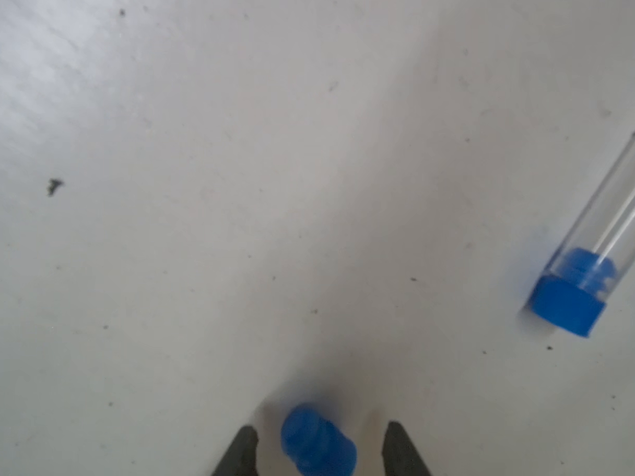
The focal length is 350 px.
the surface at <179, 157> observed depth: 8 cm
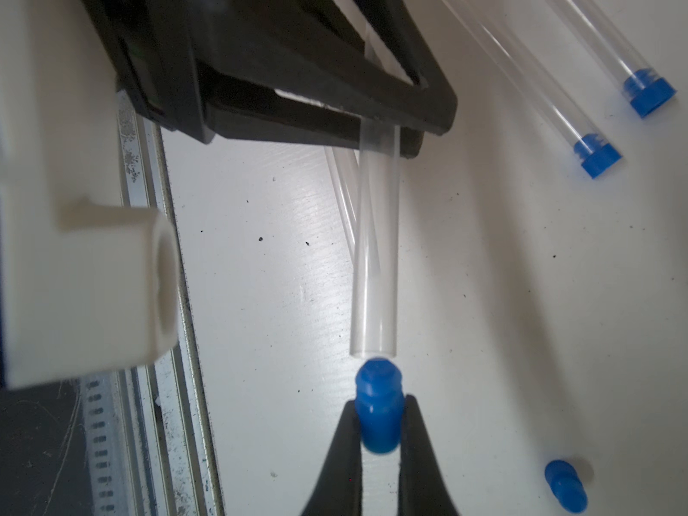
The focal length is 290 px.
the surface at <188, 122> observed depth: 11 cm
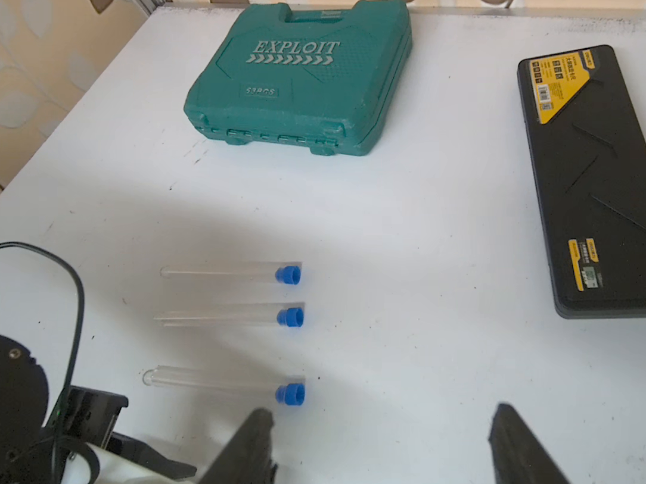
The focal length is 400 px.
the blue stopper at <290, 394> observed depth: 35 cm
